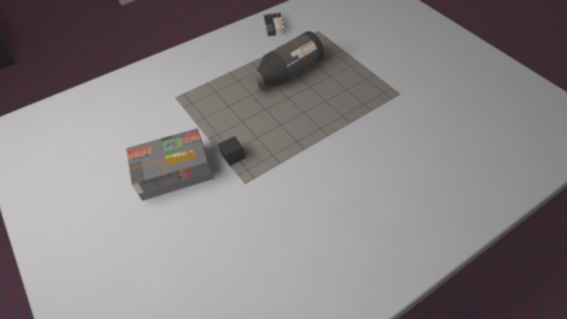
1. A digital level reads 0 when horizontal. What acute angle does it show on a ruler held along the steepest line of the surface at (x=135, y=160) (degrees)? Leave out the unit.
0
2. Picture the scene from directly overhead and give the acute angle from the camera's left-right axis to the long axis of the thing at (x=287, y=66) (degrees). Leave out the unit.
40
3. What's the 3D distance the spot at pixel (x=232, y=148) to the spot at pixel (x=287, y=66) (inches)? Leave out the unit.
7
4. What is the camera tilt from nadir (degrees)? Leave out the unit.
40
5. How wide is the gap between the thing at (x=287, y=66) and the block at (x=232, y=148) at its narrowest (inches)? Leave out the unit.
5
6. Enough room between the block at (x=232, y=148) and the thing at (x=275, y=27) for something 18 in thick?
No.
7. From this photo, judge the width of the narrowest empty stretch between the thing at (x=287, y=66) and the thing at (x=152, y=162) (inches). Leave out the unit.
5
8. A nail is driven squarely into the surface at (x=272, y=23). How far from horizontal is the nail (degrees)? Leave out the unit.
89
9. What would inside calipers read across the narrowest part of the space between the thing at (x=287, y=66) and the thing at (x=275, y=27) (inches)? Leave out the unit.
3
